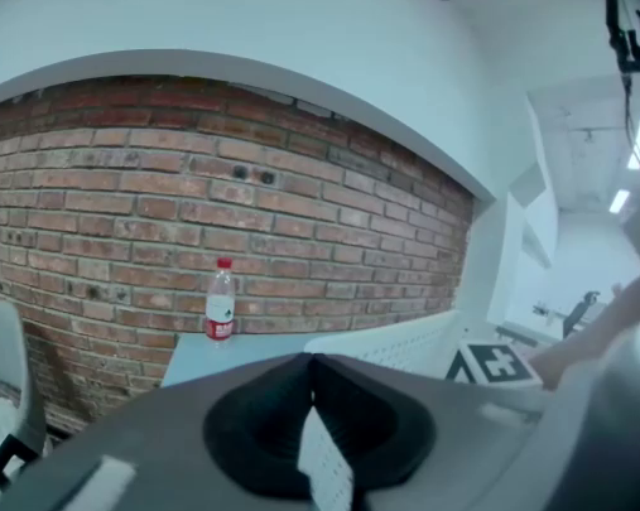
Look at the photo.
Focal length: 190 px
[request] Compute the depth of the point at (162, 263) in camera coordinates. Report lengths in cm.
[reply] Roughly 38.9 cm.
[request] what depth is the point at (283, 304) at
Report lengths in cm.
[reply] It's roughly 53.8 cm from the lens.
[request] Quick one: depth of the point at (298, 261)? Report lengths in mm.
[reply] I'd say 539 mm.
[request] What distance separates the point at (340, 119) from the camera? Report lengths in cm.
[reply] Somewhere near 52.4 cm.
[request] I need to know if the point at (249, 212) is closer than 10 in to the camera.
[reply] no
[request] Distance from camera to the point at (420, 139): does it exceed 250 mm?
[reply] yes
